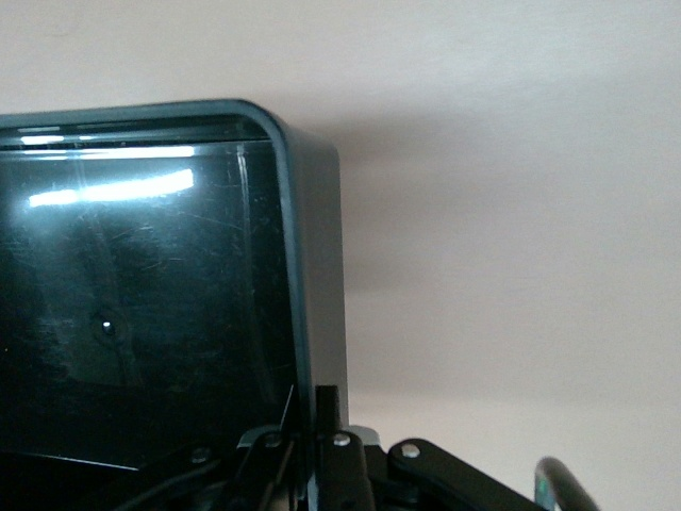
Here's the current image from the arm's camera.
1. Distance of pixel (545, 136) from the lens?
11.2 inches.
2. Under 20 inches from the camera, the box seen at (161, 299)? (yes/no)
Yes.
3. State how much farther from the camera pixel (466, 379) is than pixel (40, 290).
5.2 inches.
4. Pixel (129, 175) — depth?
7.7 inches.
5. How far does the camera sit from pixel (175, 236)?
8.1 inches.
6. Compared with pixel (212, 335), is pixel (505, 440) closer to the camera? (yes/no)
No.
